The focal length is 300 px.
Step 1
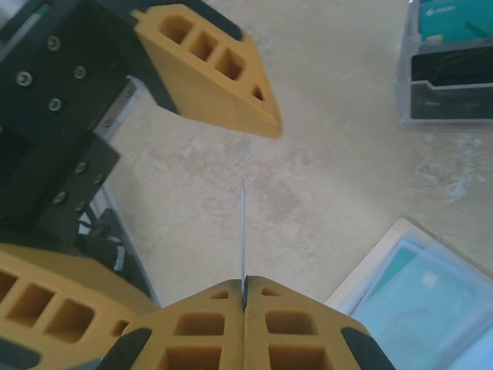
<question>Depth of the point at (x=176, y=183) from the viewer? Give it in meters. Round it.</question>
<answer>about 0.45 m</answer>
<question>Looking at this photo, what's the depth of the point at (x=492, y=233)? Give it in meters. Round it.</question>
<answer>about 0.22 m</answer>
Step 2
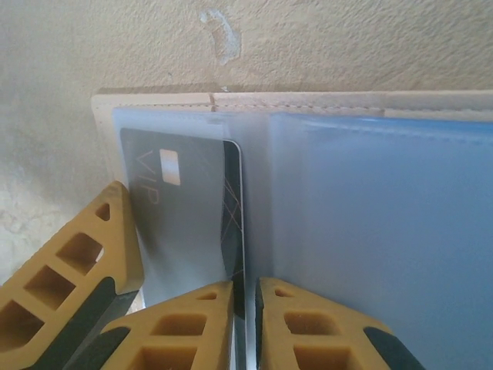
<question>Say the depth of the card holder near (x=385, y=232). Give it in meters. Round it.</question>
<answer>about 0.07 m</answer>
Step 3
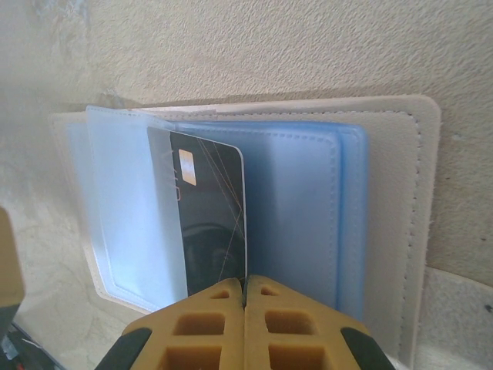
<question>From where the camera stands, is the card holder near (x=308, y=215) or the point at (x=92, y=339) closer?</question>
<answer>the card holder near (x=308, y=215)</answer>
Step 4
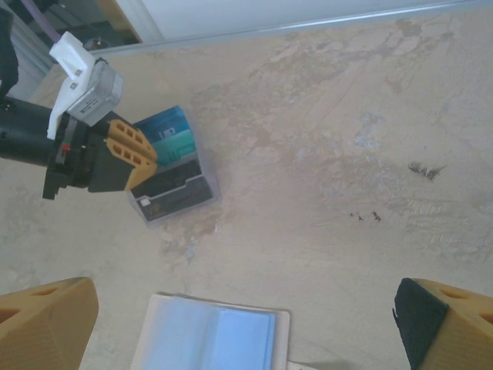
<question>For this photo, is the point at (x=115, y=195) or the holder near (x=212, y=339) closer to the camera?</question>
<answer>the holder near (x=212, y=339)</answer>
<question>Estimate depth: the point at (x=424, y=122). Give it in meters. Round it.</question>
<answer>about 0.36 m</answer>
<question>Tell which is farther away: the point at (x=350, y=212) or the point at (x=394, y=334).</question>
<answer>the point at (x=350, y=212)</answer>
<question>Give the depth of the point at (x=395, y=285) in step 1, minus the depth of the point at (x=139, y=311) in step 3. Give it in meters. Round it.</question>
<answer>0.07 m</answer>
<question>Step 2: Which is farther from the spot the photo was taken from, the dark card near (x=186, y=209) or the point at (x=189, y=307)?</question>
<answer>the dark card near (x=186, y=209)</answer>
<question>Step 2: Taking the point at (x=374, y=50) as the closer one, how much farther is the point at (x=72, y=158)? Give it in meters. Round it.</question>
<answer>about 0.08 m</answer>
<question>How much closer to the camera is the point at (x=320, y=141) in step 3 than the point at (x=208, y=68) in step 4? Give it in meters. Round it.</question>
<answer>0.46 m</answer>
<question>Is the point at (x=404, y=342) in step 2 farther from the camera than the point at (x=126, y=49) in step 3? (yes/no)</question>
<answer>no</answer>
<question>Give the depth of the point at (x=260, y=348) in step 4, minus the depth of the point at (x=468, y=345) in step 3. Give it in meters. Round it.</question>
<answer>0.21 m</answer>
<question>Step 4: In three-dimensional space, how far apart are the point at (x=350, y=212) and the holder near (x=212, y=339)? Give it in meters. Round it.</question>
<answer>about 0.20 m</answer>
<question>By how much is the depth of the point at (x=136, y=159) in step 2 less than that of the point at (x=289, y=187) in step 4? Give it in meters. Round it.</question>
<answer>0.26 m</answer>
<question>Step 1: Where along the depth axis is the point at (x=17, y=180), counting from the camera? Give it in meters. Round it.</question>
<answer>about 0.11 m</answer>
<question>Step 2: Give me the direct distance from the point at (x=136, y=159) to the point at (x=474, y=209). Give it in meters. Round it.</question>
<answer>about 0.10 m</answer>
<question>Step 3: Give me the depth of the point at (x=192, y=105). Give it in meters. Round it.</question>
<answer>about 0.10 m</answer>
